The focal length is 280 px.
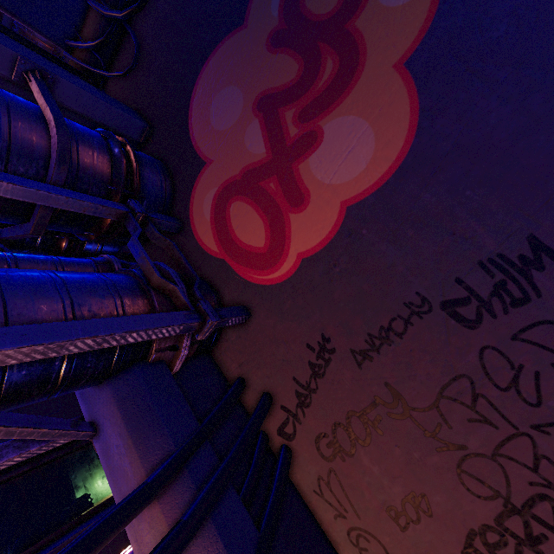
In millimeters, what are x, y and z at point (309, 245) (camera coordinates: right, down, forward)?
(441, -429, 3764)

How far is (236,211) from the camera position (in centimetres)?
443

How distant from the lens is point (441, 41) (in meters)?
3.04

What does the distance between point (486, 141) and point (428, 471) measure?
11.5ft

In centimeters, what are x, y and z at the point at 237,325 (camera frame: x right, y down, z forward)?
(-62, 75, 434)

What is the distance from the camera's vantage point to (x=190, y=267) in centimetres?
410

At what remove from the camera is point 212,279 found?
4645 millimetres

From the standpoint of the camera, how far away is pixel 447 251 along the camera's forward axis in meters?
2.95

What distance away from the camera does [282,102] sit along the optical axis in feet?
13.3

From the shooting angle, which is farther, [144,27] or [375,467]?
[144,27]

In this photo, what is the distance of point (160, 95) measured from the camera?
18.1ft

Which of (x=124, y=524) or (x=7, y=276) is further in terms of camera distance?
(x=7, y=276)

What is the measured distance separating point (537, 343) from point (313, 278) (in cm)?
232

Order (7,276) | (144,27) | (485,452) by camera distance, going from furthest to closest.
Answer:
(144,27) → (485,452) → (7,276)

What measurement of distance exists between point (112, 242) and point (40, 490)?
4707 millimetres

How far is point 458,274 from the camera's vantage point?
2.89 m

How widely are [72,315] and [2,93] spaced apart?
3024 mm

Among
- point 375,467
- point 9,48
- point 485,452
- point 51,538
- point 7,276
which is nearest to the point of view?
point 7,276

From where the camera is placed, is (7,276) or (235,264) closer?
(7,276)

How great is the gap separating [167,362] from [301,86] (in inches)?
166

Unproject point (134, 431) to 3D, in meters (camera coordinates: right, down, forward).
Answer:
(-1.51, 1.64, 2.94)

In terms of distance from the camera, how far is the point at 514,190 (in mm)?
2682

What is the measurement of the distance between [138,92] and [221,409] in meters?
6.53
